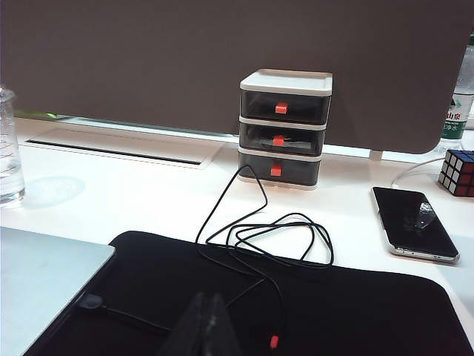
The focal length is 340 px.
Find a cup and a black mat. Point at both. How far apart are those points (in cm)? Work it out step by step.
Cup: at (9, 148), depth ≈ 43.6 cm
Black mat: at (333, 304), depth ≈ 30.9 cm
Gap in the image plane ≈ 41.3 cm
Depth gap = 43.6 - 30.9 = 12.7 cm
Distance = √(gap in the image plane² + depth gap²) = √(41.3² + 12.7²) = 43.2 cm
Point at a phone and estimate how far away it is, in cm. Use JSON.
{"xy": [414, 223], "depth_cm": 43.0}
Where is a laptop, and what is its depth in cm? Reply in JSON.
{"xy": [44, 285], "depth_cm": 29.9}
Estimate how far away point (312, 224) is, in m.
0.435
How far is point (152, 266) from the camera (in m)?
0.346
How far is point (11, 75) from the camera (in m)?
0.782
